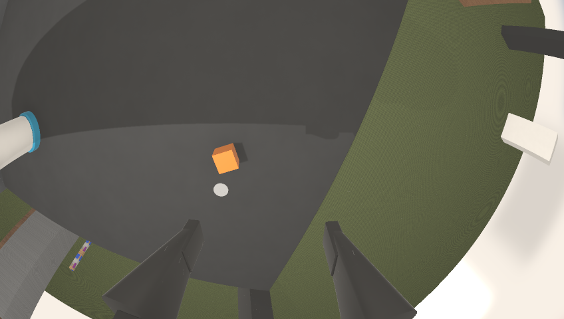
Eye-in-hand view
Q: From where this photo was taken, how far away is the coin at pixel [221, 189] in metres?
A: That's 0.337 m.
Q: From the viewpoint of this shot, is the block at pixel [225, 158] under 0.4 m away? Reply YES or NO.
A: YES
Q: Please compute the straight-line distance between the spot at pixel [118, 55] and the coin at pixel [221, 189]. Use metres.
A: The distance is about 0.281 m.
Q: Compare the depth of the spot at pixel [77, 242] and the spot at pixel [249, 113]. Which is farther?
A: The spot at pixel [77, 242].
